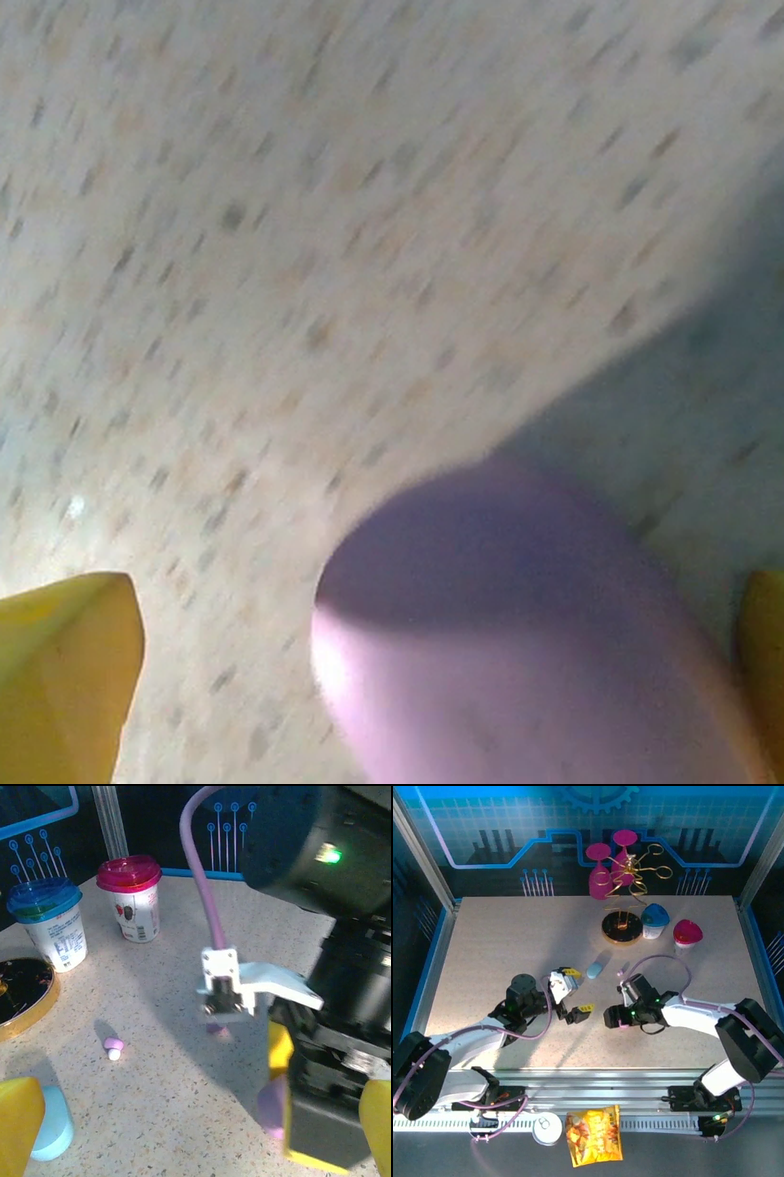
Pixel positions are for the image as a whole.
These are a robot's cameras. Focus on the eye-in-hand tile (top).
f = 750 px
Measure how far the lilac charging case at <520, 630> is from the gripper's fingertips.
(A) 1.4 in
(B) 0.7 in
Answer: B
